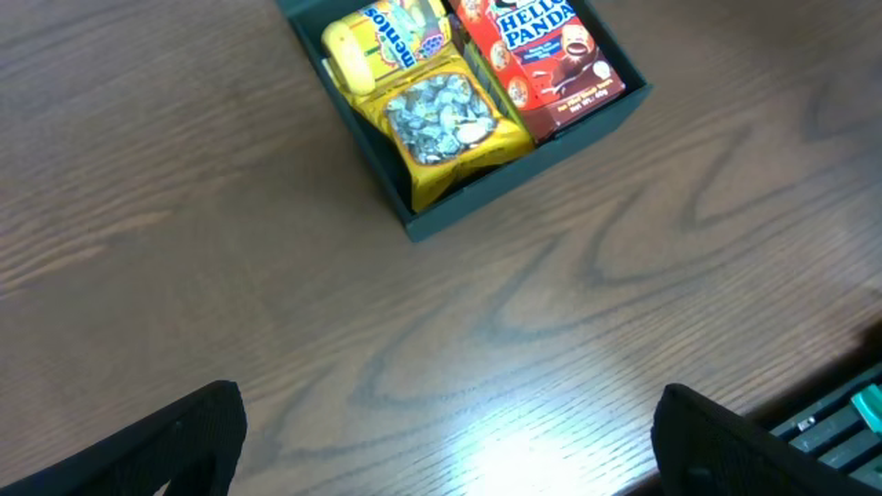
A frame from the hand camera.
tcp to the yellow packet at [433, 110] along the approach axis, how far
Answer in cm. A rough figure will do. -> 29
